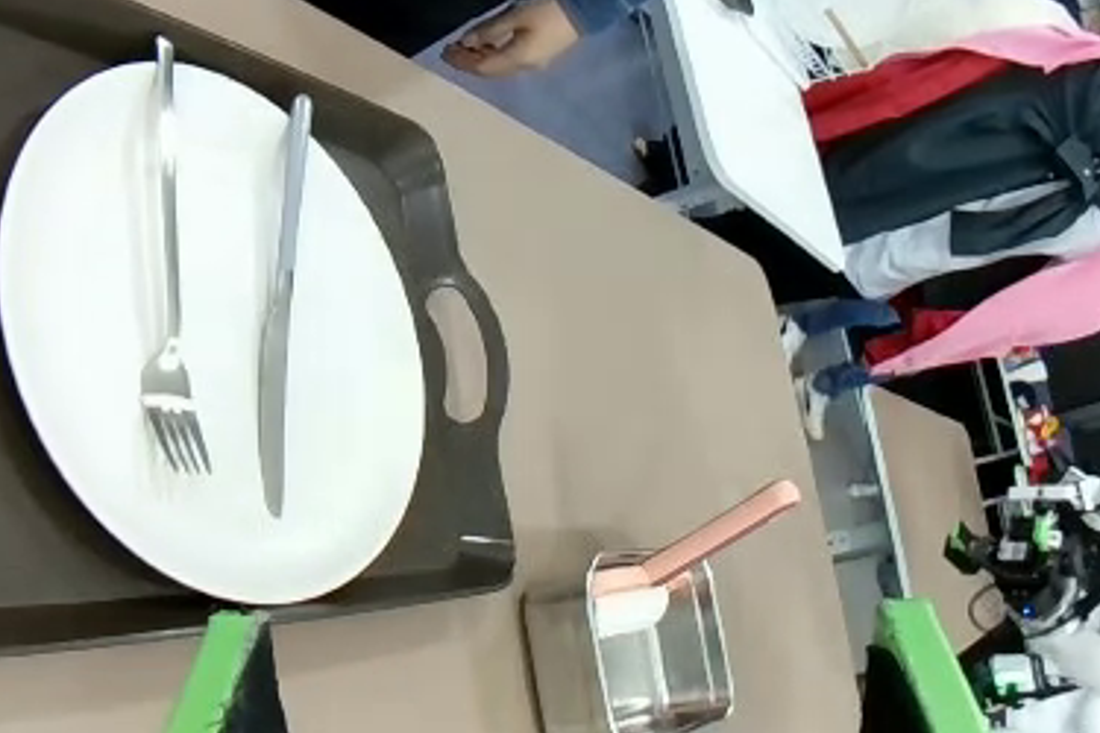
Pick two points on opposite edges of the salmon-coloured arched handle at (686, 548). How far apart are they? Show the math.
Actual size: about 13.5 cm
Endpoints: (597, 594), (799, 492)
Size in pixels = sqrt((799 - 597)^2 + (594 - 492)^2) = 226 px
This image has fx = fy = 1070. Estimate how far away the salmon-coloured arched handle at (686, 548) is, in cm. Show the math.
Depth = focal length * actual size / size in pixels = 1070 * 13.5 / 226 = 63.9 cm
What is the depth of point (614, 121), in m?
3.195
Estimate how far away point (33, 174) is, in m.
0.393
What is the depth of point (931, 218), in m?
1.970
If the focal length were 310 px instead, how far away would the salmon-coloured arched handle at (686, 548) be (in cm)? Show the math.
Depth = focal length * actual size / size in pixels = 310 * 13.5 / 226 = 18.5 cm
